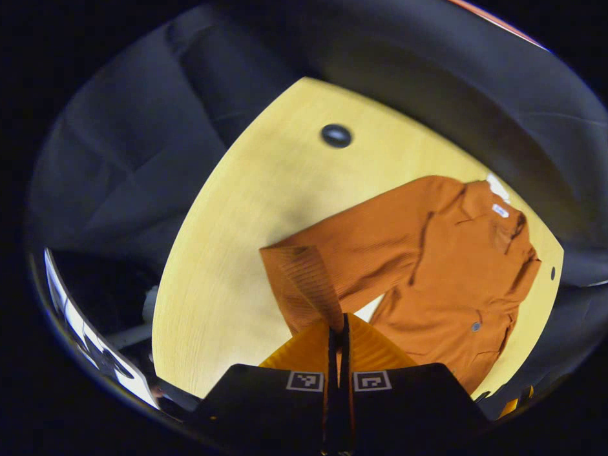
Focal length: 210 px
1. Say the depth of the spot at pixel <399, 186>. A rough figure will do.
0.29m
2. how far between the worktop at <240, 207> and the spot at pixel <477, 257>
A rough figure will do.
0.39m
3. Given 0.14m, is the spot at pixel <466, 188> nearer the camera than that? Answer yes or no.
no
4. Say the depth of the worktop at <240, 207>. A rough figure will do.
0.28m
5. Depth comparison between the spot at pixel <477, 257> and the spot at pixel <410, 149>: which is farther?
the spot at pixel <410, 149>
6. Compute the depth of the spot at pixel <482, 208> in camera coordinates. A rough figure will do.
0.26m
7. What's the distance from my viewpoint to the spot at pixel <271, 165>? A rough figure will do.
0.29m
